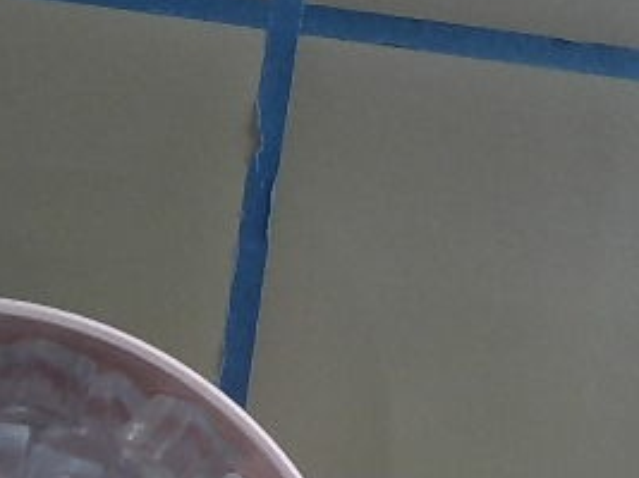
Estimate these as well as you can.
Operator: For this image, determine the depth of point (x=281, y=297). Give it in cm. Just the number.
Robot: 35.3
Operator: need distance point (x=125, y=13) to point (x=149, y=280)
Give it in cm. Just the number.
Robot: 8.6
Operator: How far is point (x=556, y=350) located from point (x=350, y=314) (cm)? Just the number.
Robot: 6.7
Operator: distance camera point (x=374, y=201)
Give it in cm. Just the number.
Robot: 35.5
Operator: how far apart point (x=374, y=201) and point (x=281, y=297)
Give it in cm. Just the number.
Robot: 4.3
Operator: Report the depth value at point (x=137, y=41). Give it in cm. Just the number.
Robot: 35.6
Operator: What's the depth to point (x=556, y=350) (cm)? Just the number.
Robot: 35.3
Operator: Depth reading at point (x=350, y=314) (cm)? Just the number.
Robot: 35.3
